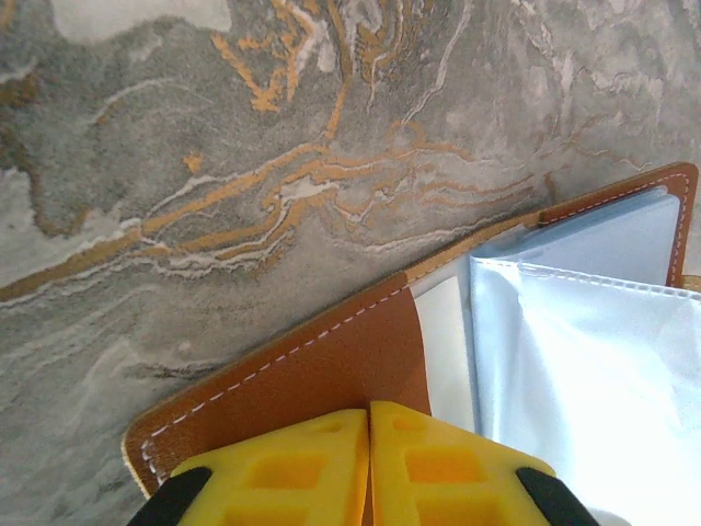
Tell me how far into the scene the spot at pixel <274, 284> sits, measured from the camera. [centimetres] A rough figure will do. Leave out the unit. 8
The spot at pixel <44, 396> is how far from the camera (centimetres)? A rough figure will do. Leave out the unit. 6
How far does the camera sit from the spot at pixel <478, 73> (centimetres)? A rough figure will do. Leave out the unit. 9
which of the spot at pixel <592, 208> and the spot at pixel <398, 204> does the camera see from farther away spot at pixel <592, 208>
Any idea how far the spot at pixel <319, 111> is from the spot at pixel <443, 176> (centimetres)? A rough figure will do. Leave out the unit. 3
